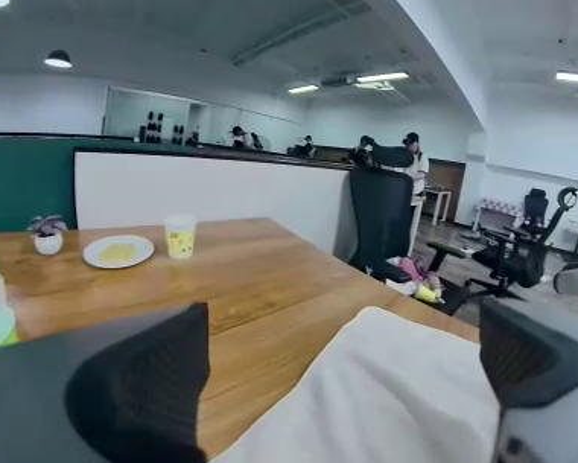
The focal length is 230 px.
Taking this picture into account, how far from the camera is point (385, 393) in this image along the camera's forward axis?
24.5 cm

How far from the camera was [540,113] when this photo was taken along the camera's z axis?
7.239 feet

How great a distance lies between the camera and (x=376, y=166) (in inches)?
45.48

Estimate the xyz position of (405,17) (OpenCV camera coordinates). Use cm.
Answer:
(73.4, -148.7, 103.0)

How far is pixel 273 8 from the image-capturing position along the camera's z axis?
2.729 meters

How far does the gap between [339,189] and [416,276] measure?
617 mm

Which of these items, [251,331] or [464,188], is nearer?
[251,331]

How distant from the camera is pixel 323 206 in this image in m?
1.068

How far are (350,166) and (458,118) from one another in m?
4.367

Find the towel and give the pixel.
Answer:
[381,447]

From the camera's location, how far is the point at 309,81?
16.754 feet

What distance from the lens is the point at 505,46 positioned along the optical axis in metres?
1.723

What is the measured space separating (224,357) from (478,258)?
6.601 feet

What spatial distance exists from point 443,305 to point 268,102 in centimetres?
589.4

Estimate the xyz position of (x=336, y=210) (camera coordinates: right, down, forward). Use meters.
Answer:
(0.239, -0.102, 1.139)

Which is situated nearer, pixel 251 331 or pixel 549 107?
pixel 251 331

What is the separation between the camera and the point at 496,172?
314.9cm

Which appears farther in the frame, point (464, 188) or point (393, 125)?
point (393, 125)
